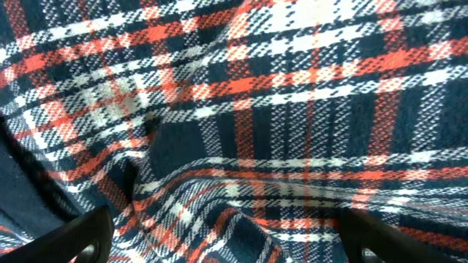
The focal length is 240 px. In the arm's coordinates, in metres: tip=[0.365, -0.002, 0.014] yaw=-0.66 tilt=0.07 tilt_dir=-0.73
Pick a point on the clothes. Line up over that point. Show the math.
Clothes: pixel (255, 109)
Where the gripper would land: (230, 210)
Gap right in the image: about 0.008 m
Gap up in the image: about 0.045 m
Image right, in the arm's axes = (cos(yaw), sin(yaw)) = (cos(-0.66), sin(-0.66)) = (0.790, -0.613)
Image up, in the arm's axes = (-sin(yaw), cos(yaw)) = (0.613, 0.790)
Move = gap right * image right + gap up * image up = 0.008 * (0.790, -0.613) + 0.045 * (0.613, 0.790) = (0.034, 0.031) m
Goal = tip + move = (0.365, -0.002) + (0.034, 0.031) = (0.399, 0.029) m
Length of the move = sqrt(0.034^2 + 0.031^2) = 0.046 m
Lined up to begin with (within 0.02 m)? 0.046 >= 0.02, so no
